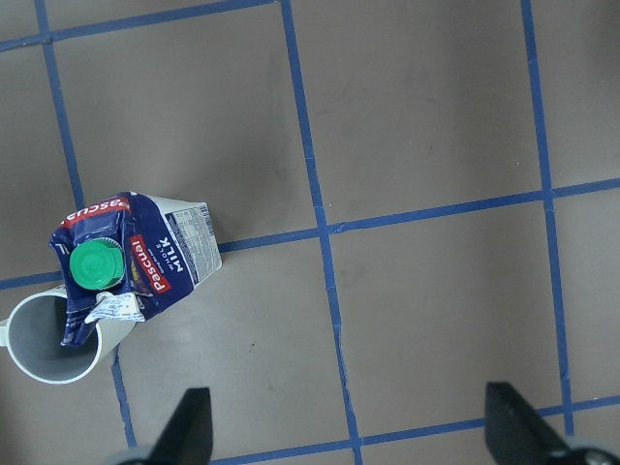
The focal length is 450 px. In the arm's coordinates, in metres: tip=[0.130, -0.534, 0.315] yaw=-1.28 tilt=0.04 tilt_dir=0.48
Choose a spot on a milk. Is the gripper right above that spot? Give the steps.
Milk: pixel (137, 256)
Spot straight below the gripper: (326, 271)
Gap right in the image ~ -0.132 m
Gap up in the image ~ 0.037 m
Image right, in the arm's axes = (cos(yaw), sin(yaw)) = (cos(-1.28), sin(-1.28)) = (0.287, -0.958)
Image up, in the arm's axes = (-sin(yaw), cos(yaw)) = (0.958, 0.287)
Move = gap right * image right + gap up * image up = -0.132 * (0.287, -0.958) + 0.037 * (0.958, 0.287) = (-0.002, 0.137) m
New position = tip + move = (0.130, -0.534) + (-0.002, 0.137) = (0.128, -0.397) m
Distance to move = sqrt((-0.002)**2 + 0.137**2) = 0.137 m
Lined up (within 0.02 m)? 0.137 >= 0.02, so no
